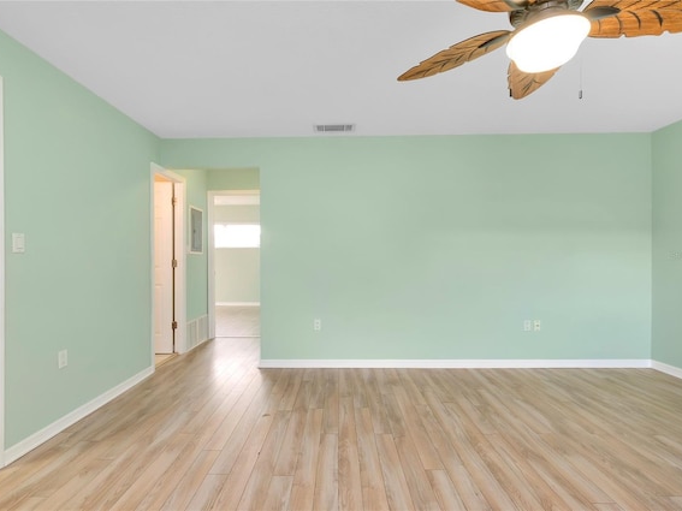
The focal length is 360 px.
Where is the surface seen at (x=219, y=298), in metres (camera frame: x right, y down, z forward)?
(-3.07, 1.09, 9.04)

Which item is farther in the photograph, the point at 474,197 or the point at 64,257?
the point at 474,197

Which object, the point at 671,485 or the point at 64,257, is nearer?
the point at 671,485

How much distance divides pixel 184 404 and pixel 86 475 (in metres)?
0.97

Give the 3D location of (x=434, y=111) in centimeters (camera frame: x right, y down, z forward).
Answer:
(83, -128, 325)

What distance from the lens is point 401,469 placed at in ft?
6.54

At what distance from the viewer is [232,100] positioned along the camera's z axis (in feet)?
9.66

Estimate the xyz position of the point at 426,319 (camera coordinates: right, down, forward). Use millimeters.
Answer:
(899, 675, 3885)

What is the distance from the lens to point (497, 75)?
8.61 feet

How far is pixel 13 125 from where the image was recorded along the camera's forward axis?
6.73 feet

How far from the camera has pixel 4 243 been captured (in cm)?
198

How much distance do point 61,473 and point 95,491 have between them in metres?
0.32

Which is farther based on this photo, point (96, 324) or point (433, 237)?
point (433, 237)

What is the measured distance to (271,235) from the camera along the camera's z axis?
3864 mm

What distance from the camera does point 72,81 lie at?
2.55m

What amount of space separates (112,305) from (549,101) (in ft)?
13.3

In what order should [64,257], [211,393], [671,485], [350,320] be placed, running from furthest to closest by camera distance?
[350,320]
[211,393]
[64,257]
[671,485]

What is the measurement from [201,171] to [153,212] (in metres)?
1.49

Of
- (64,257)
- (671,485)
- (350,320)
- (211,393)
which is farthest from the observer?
(350,320)

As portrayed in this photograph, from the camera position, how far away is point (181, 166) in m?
3.96

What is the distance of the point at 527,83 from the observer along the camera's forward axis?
168 centimetres

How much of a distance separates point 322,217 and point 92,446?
2.68m

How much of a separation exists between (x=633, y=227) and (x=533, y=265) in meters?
1.10
